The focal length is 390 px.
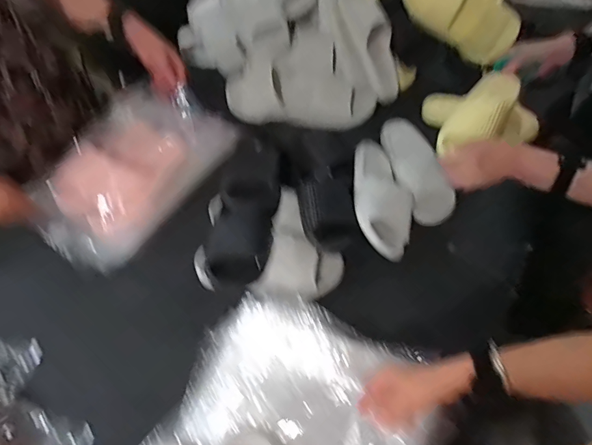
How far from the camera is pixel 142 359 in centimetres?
67.5

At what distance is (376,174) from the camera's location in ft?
2.522

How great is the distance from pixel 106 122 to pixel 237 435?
0.769m

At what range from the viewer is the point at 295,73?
0.968 m

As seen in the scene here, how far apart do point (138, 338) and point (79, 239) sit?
9.67 inches

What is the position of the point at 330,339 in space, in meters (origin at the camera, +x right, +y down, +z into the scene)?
(0.052, 0.175, 0.572)

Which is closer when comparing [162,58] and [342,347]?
[342,347]

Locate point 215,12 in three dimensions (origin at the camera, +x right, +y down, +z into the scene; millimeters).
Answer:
(-215, -565, 1111)

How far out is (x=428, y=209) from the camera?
2.451 ft

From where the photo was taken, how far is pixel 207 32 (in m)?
1.102

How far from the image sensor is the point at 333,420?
20.70 inches

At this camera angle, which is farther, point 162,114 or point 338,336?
point 162,114

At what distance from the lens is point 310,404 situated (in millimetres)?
537

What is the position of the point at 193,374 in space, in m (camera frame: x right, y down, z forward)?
(-0.153, 0.231, 0.593)

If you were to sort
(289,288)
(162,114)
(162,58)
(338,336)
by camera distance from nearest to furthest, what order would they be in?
(338,336), (289,288), (162,58), (162,114)

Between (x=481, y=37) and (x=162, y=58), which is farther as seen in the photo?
(x=481, y=37)

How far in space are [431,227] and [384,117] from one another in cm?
35.8

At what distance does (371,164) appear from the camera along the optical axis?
0.784 m

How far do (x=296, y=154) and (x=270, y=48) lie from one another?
32.0cm

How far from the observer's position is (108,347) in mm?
694

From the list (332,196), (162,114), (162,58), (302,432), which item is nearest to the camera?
(302,432)

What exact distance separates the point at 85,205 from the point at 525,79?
0.979m

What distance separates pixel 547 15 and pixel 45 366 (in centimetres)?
146.1
